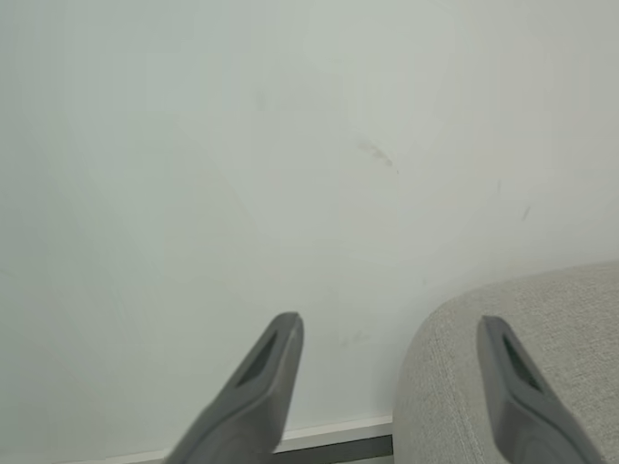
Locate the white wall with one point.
268,118
